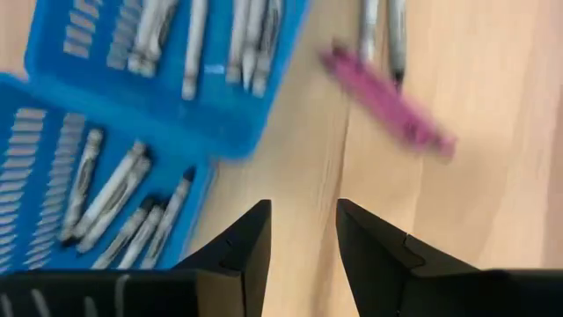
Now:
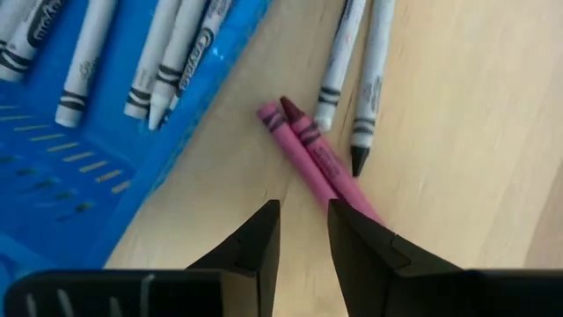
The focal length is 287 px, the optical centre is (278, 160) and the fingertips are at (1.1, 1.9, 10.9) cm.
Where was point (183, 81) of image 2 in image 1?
[262, 48]
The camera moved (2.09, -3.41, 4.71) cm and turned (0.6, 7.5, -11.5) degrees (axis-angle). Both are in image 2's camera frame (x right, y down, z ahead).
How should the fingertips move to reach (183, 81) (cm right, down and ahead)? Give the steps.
In image 1: (262, 48)
Lens distortion: small
With the camera's turn undone = (262, 48) rotated by (-0.6, -7.5, 11.5) degrees = (247, 46)
Parallax in x = 247 − 183 = 64 px
Pixels from centre = 247 − 278 = -31 px
Depth = (focal length × move right − pixels from centre × move ahead) / parallax = (287 × 2.09 − (-31) × 4.71) / 64 = (599.83 − (-146.01)) / 64 = 745.84 / 64 = 11.7 cm
Right of the camera = (x − centre x) × depth / focal length = (183 − 278) × 11.7 / 287 = -3.9 cm
Down from the camera = (y − centre y) × depth / focal length = (81 − 160) × 11.7 / 287 = -3.2 cm
From the fingertips = (right, down, depth) − fingertips = (-3.9, -3.2, 11.7) − (1.1, 1.9, 10.9) = (-5.0, -5.1, 0.8) cm
Between the fingers? no
